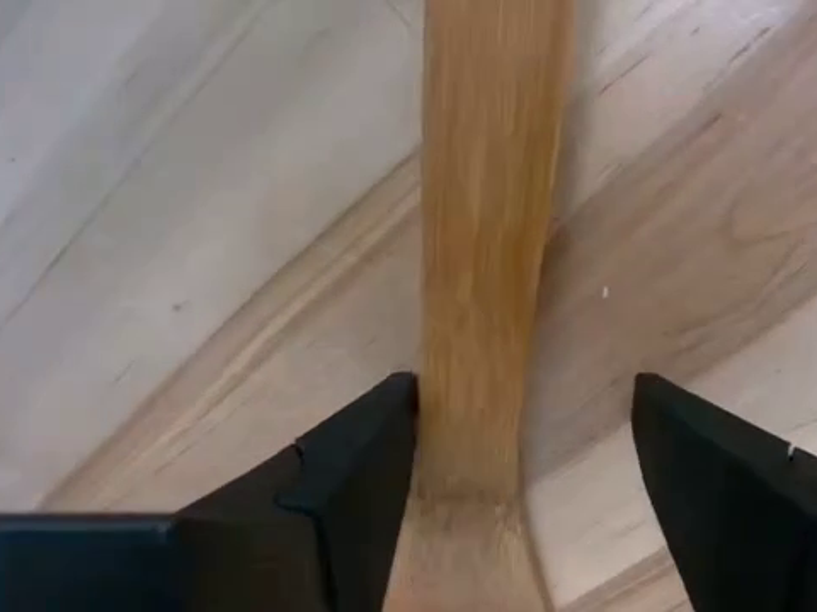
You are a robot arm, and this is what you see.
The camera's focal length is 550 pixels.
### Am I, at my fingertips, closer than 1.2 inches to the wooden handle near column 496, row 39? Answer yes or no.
no

